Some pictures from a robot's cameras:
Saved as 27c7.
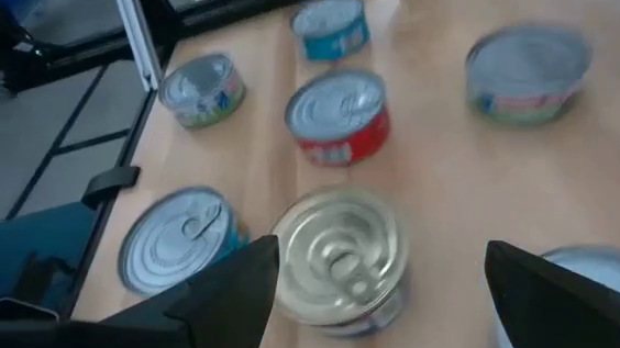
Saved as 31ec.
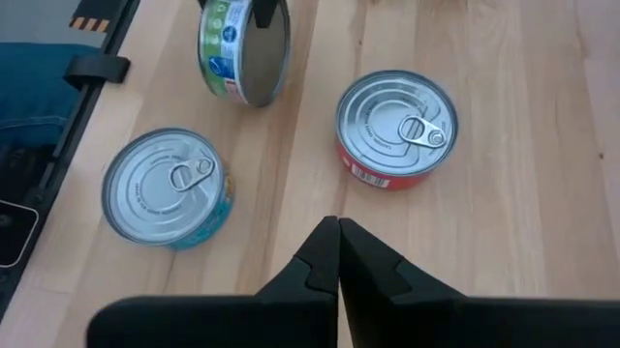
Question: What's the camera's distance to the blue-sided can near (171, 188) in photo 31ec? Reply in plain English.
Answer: The blue-sided can near (171, 188) in photo 31ec lies at roughly 8.5 inches from the camera.

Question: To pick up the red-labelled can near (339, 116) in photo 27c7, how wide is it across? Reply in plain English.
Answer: The estimated width of the red-labelled can near (339, 116) in photo 27c7 is 3.1 inches.

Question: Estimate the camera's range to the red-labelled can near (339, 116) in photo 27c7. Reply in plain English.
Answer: The camera sees the red-labelled can near (339, 116) in photo 27c7 at a depth of 11.1 inches.

